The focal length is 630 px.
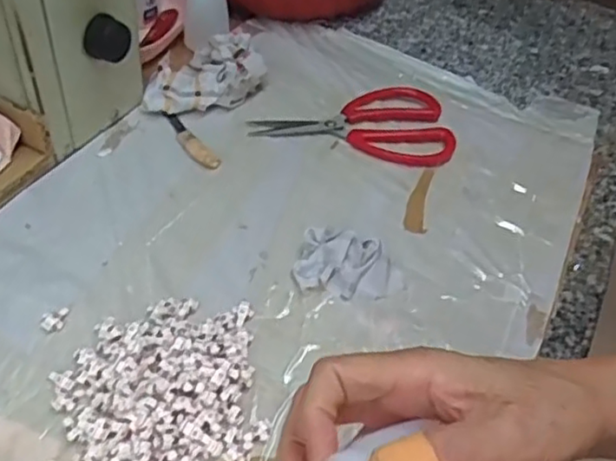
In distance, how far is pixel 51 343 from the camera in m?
0.365

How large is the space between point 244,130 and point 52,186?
15.5cm

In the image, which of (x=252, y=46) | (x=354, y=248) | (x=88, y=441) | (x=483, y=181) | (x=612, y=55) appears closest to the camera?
(x=88, y=441)

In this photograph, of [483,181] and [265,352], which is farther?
[483,181]

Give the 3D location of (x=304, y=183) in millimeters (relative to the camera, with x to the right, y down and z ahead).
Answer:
(-3, -36, 482)

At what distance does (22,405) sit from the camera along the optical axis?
1.107ft

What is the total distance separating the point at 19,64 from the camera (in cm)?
41.0

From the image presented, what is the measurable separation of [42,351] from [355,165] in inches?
10.37

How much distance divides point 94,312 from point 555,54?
560 millimetres

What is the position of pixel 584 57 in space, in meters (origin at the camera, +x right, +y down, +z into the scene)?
(0.302, -0.189, 0.691)

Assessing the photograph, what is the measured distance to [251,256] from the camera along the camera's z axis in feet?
1.391

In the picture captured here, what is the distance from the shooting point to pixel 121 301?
388 mm

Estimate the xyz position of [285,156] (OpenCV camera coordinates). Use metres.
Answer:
(-0.018, -0.059, 0.500)

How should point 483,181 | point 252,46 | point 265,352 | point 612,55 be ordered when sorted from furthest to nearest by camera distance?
point 612,55 > point 252,46 > point 483,181 > point 265,352

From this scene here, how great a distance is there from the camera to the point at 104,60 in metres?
0.453

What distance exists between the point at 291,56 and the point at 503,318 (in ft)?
1.074

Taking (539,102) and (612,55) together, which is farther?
(612,55)

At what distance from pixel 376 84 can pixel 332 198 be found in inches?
6.94

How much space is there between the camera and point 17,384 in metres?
0.347

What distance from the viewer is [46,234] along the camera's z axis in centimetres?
41.9

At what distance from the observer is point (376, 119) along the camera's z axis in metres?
0.536

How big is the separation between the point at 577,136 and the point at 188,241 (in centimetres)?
36.9
